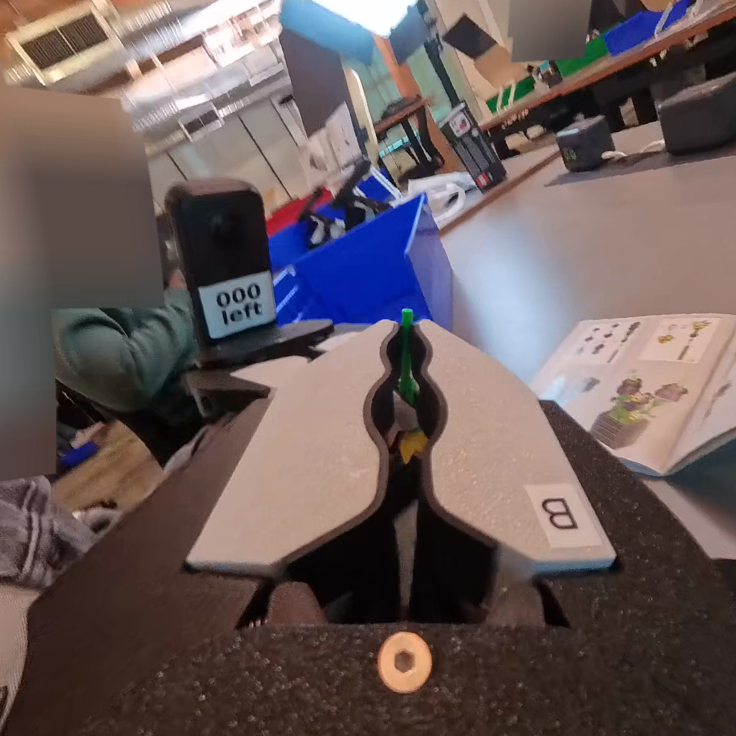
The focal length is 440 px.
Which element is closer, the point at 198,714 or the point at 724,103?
the point at 198,714

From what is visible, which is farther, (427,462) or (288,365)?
(288,365)

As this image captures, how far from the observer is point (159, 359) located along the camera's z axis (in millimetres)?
918

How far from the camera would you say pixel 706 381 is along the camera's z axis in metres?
0.204

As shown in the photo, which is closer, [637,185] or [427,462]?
[427,462]

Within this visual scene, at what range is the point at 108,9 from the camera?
3813mm

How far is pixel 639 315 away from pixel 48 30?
196.01 inches

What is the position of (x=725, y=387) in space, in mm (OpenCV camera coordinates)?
(151, 8, 172)

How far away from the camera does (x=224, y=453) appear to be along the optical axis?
86 mm

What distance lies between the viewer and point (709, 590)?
2.27 inches

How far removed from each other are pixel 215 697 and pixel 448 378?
0.070 m

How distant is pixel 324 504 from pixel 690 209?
1.439ft

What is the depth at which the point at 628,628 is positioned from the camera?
0.055 m

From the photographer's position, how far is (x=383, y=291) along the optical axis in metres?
0.622

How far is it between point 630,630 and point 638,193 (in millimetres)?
526

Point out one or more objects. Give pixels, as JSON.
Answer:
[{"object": "booklet", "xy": [715, 376]}, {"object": "stem", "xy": [407, 365]}]

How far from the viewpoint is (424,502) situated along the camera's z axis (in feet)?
0.248

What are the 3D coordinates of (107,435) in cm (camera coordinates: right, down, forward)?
(-228.7, 59.2, 423.5)
